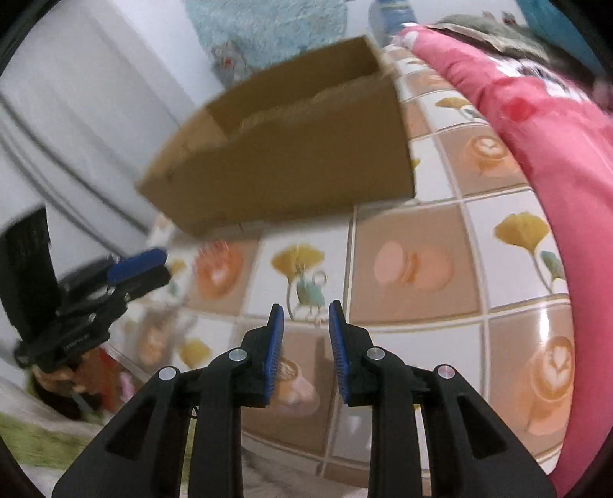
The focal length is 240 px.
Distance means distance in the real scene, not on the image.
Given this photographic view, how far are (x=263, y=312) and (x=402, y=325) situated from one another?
115 millimetres

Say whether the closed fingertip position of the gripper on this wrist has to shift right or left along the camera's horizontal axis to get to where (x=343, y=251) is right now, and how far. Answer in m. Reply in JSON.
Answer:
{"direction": "right", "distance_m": 0.032}

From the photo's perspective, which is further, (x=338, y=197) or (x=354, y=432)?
(x=338, y=197)

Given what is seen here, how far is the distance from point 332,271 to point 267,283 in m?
0.062

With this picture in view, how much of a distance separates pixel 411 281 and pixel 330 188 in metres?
0.102

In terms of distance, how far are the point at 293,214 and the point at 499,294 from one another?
0.197m

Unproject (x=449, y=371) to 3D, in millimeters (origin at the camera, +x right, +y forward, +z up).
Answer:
(51, 63, -41)

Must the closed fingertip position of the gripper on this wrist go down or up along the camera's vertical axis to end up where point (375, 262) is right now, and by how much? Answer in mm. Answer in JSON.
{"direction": "up", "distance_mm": 30}

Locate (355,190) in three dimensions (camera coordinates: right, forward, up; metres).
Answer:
(0.045, 0.193, 0.054)

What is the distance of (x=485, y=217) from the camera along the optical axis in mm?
139

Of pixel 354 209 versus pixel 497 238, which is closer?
pixel 497 238

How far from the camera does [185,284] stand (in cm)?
26.4

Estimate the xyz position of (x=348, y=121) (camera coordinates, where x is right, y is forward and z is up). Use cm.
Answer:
(2.9, 13.5, 8.7)

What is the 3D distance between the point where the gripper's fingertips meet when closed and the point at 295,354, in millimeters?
53

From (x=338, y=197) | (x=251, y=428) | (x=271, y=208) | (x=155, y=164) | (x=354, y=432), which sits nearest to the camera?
(x=354, y=432)

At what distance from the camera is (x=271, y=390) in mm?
71

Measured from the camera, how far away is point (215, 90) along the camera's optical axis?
1517 millimetres

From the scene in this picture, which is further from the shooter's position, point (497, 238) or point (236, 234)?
point (236, 234)

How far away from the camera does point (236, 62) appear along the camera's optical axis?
1.349 meters

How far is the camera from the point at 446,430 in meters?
0.042

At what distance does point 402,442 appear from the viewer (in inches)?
1.60

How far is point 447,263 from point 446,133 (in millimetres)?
155

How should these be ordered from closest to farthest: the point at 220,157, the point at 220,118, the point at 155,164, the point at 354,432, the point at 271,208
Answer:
1. the point at 354,432
2. the point at 220,157
3. the point at 271,208
4. the point at 155,164
5. the point at 220,118

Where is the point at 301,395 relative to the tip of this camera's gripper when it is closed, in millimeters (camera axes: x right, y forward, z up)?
(-2, 17, -65)

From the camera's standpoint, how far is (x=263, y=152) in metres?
0.169

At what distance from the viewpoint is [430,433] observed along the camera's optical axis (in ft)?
0.162

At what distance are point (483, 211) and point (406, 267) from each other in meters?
0.081
